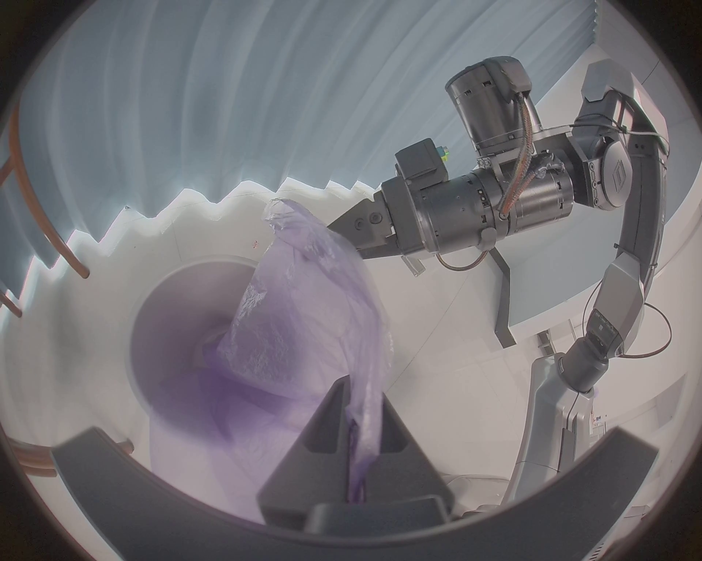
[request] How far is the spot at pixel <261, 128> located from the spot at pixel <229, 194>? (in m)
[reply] That's roughly 0.255 meters.
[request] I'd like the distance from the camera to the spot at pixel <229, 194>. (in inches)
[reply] Close to 22.0 inches.
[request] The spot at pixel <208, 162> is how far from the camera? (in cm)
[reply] Its depth is about 37.3 centimeters.
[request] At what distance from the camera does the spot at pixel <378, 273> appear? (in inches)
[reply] Approximately 28.0 inches.
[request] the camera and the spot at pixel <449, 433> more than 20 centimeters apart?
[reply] Yes.
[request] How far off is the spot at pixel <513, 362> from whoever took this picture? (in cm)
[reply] The camera is 92.3 centimeters from the spot at pixel <513, 362>.
